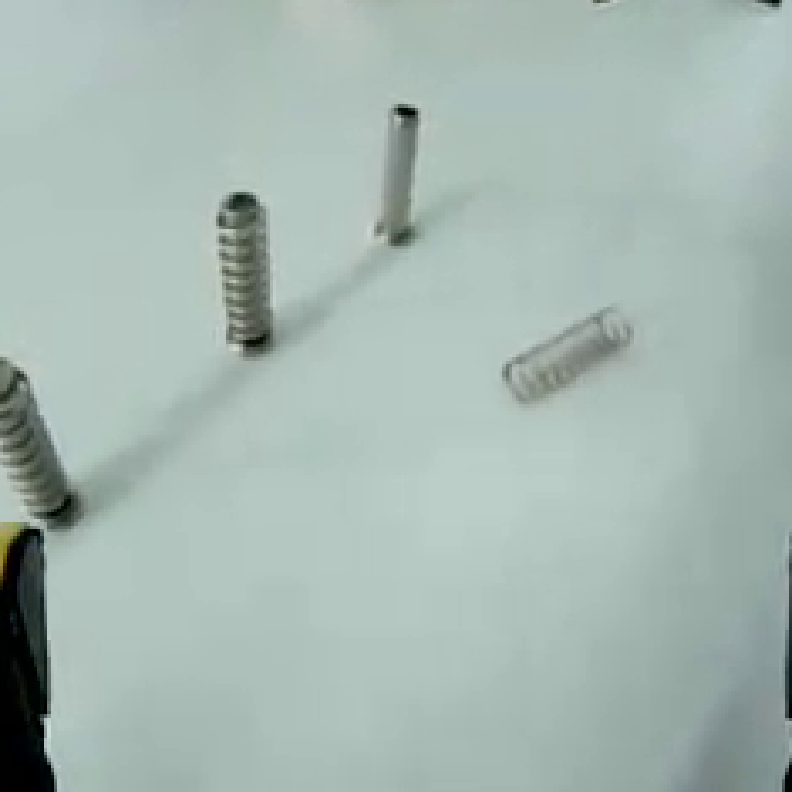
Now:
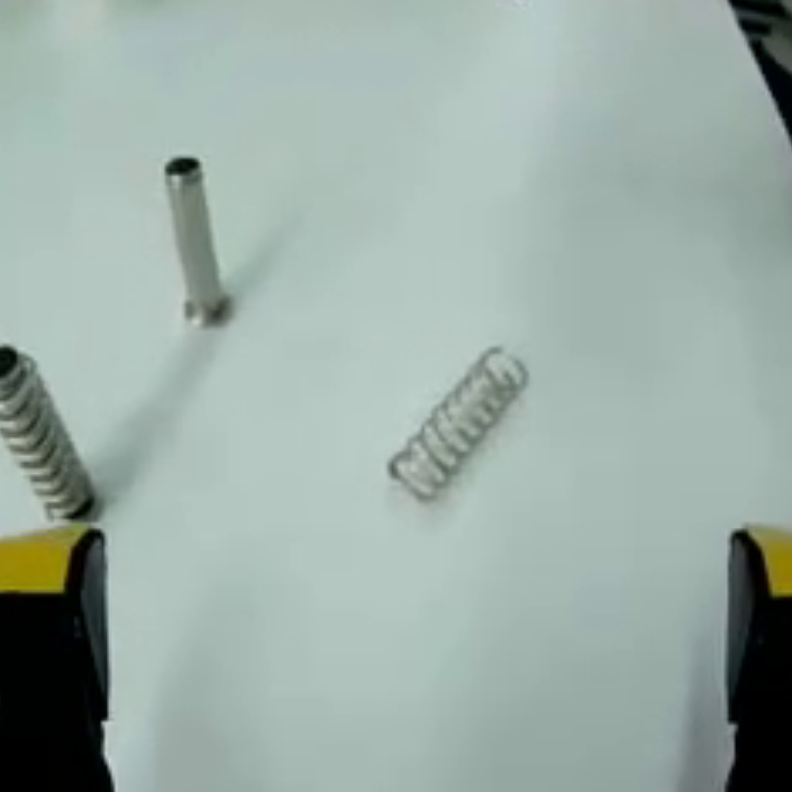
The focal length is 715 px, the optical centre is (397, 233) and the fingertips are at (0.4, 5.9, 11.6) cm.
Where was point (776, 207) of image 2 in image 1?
out of view
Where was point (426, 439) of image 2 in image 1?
[538, 359]
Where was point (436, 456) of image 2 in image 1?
[544, 374]
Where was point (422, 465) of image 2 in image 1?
[531, 376]
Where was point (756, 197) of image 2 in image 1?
out of view
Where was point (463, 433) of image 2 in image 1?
[569, 364]
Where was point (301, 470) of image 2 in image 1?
[438, 359]
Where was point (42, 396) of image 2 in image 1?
[261, 241]
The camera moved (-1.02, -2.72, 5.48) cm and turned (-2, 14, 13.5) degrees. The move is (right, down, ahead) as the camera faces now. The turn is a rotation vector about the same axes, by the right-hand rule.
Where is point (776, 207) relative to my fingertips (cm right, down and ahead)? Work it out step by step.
Match in image 1: out of view, so can't triangulate
Depth ≈ 29.3 cm
Right of the camera ≈ 17.3 cm
Down from the camera ≈ -1.2 cm
Offset = (right, down, depth) - fingertips = (17.3, -1.2, 29.3) - (0.4, 5.9, 11.6) = (16.9, -7.1, 17.7) cm
Is that point where the fingertips would close? no
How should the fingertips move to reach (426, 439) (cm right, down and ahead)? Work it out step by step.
Match in image 1: (538, 359)
Lens distortion: small
Without the rotation = (538, 359) rotated by (2, -14, -13.5) degrees = (385, 316)
Disparity in y = 316 - 439 = -123 px
Pixels from centre = 316 - 233 = 83 px
Depth = (focal length * move down - pixels from centre * move ahead) / disparity = (715 * (-2.72) - 83 * 5.48) / (-123) = (-1944.8 - 454.84) / (-123) = -2399.64 / (-123) = 19.5 cm
Right of the camera ≈ 0.8 cm
Down from the camera ≈ 5.8 cm
Offset = (right, down, depth) - fingertips = (0.8, 5.8, 19.5) - (0.4, 5.9, 11.6) = (0.4, -0.1, 7.9) cm
Is that point where the fingertips would close? no
